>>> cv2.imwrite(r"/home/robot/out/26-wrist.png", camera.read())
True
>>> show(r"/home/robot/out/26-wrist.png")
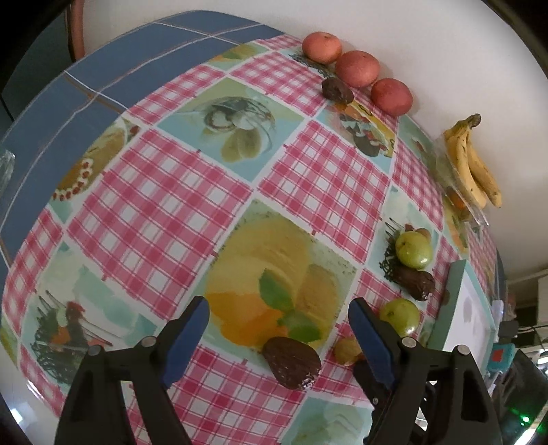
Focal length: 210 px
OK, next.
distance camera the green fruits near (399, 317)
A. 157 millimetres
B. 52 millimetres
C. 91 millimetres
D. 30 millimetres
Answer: A
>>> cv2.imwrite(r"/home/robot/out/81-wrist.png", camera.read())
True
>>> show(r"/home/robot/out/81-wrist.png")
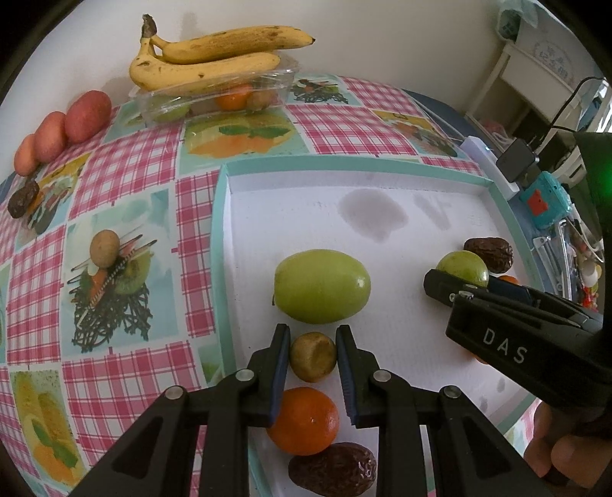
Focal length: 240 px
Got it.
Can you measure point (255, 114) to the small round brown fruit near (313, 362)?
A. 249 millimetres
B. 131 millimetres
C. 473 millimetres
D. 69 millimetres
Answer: A
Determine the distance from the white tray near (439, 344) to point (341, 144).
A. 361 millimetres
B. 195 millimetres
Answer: B
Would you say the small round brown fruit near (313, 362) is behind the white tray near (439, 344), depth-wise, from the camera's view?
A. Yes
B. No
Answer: B
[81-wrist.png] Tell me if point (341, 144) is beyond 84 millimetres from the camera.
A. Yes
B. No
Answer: A
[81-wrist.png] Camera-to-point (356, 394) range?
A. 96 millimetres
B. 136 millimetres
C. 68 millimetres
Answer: C
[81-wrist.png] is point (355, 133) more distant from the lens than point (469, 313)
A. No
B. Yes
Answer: B
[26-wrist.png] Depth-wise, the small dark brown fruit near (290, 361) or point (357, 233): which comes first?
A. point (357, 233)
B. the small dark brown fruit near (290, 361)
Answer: B
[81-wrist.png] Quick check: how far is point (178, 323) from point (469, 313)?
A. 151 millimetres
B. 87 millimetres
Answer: A
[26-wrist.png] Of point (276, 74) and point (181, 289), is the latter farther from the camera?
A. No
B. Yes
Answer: A
